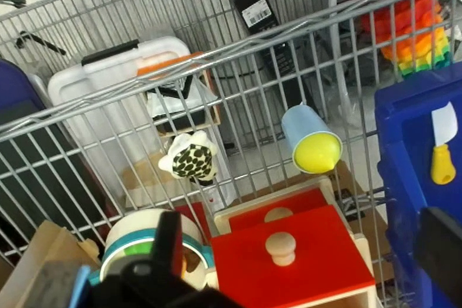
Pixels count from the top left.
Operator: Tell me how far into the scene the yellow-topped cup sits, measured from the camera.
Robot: 40.6 cm
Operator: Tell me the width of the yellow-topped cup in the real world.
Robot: 4.1 cm
